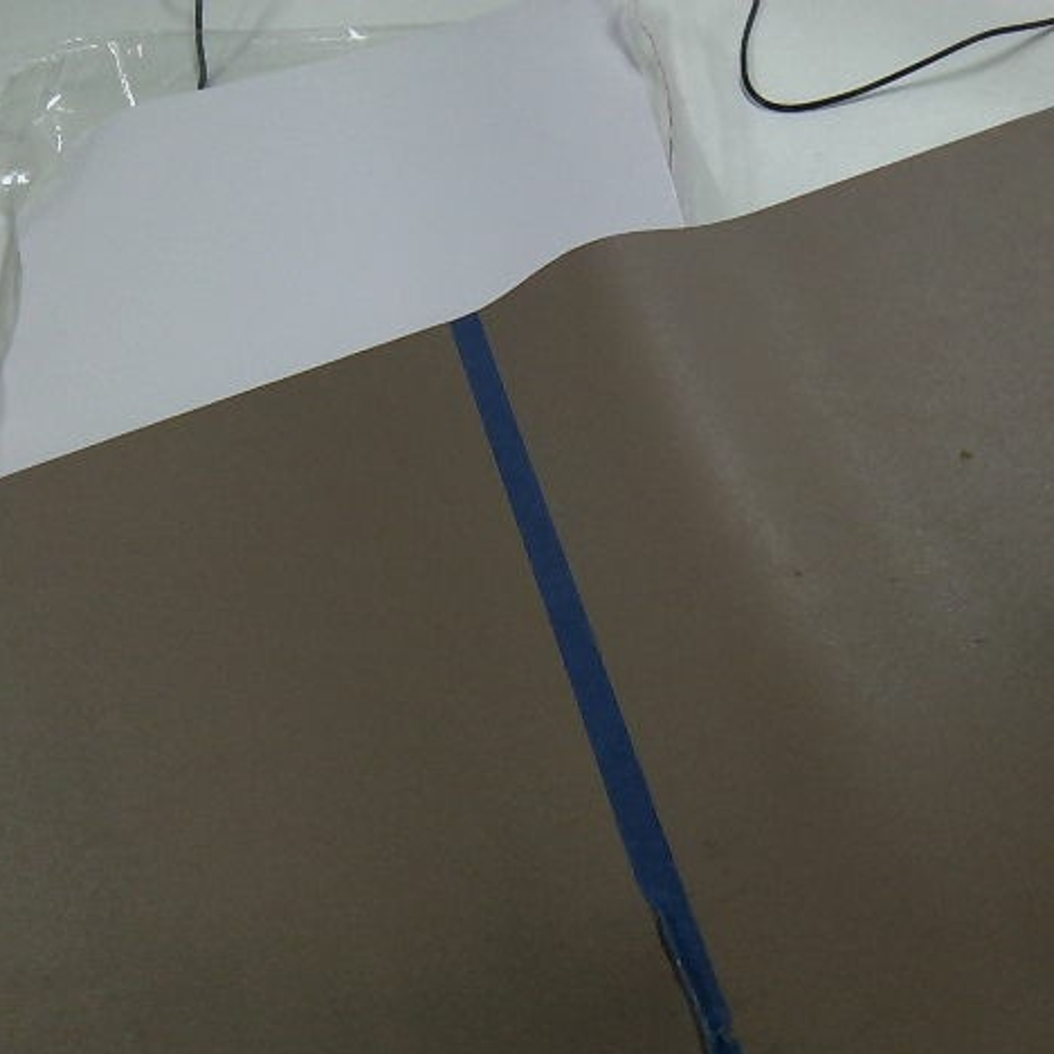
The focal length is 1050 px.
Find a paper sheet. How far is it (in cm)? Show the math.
Position in the image: (259, 230)
Opposite edges: (24, 308), (645, 91)
Size in pixels = √((645 - 24)² + (308 - 91)²) = 658 px
Physical size ≈ 32.9 cm
Depth = focal length × physical size / size in pixels = 1050 × 32.9 / 658 = 52.5 cm
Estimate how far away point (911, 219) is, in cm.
34.3
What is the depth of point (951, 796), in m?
0.250
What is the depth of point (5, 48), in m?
0.652
